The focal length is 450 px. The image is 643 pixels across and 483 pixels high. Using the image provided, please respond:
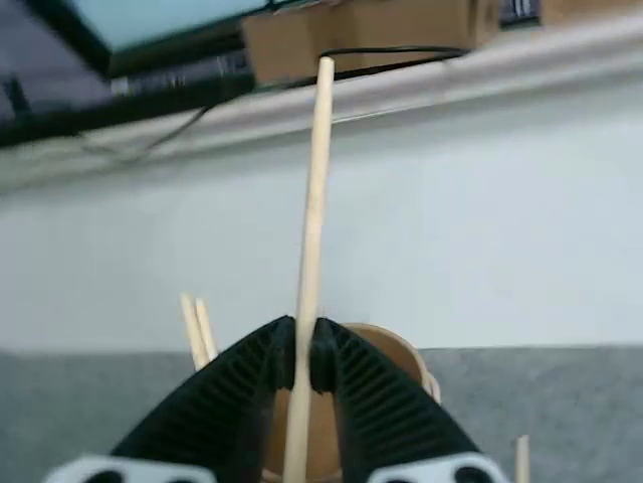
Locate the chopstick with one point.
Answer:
[312, 201]

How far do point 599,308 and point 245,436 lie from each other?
397 millimetres

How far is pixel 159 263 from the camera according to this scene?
0.488 m

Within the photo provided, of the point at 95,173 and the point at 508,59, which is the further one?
the point at 95,173

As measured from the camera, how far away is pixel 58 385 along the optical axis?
52.0 cm

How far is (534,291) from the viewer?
1.320 feet

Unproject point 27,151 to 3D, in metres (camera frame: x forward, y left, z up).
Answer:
(0.424, 0.286, 0.085)

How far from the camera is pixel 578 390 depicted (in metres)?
0.370

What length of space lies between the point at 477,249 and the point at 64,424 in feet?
1.435

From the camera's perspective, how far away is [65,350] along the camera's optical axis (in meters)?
0.587

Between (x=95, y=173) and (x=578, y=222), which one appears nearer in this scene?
(x=578, y=222)

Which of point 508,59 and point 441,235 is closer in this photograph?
point 508,59

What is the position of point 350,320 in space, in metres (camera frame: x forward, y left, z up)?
(0.464, -0.017, -0.080)

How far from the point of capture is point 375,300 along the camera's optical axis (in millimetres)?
445

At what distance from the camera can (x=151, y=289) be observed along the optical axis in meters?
0.507

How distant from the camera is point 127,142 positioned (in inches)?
15.54

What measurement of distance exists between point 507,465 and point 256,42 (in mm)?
370

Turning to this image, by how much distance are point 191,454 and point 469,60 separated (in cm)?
29.7
